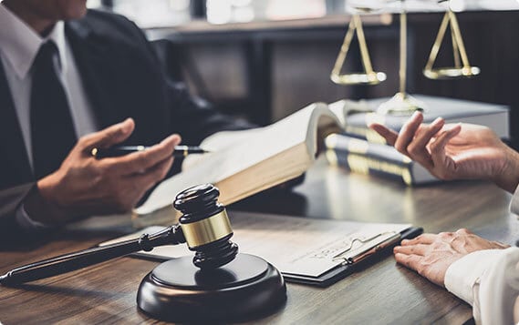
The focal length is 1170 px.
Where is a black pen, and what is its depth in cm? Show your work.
Location: (136, 148)
Endpoints: (90, 151), (208, 151)
Size in pixels = 208 - 90 = 118 px
Real size ≈ 12.8 cm
Depth = focal length * real size / size in pixels = 1170 * 12.8 / 118 = 126.9 cm
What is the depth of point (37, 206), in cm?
129.5
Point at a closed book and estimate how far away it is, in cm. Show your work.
Location: (430, 113)
Endpoints: (347, 118), (507, 113)
Size in pixels = sqrt((507 - 347)^2 + (118 - 113)^2) = 160 px
Real size ≈ 19.8 cm
Depth = focal length * real size / size in pixels = 1170 * 19.8 / 160 = 144.8 cm
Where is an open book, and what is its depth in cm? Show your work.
Location: (248, 159)
Endpoints: (133, 214), (343, 116)
Size in pixels = sqrt((343 - 133)^2 + (214 - 116)^2) = 232 px
Real size ≈ 24.8 cm
Depth = focal length * real size / size in pixels = 1170 * 24.8 / 232 = 125.1 cm
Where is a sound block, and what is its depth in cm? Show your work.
Location: (212, 290)
Endpoints: (137, 294), (285, 287)
Size in pixels = sqrt((285 - 137)^2 + (294 - 287)^2) = 148 px
Real size ≈ 12.3 cm
Depth = focal length * real size / size in pixels = 1170 * 12.3 / 148 = 97.2 cm
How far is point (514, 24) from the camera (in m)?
1.740
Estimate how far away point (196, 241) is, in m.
0.988
